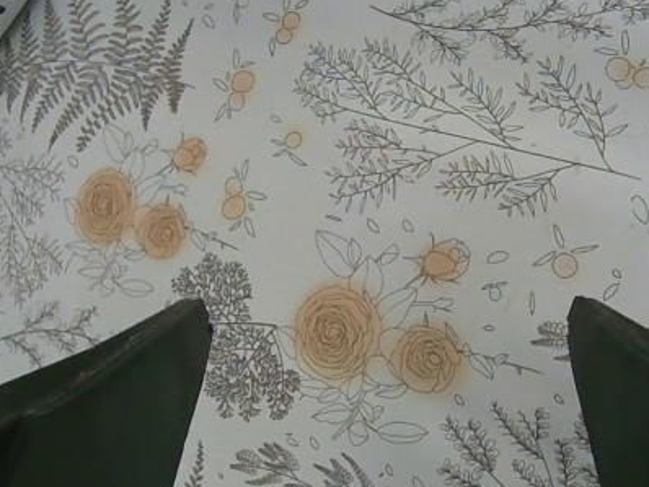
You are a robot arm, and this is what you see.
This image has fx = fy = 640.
In terms of depth, which comes first from the camera: point (x=644, y=401) or the flowered table seen at (x=524, y=78)? Should be point (x=644, y=401).
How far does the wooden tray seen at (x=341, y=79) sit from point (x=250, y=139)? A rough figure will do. I'd need a view that shows the wooden tray, and this one doesn't.
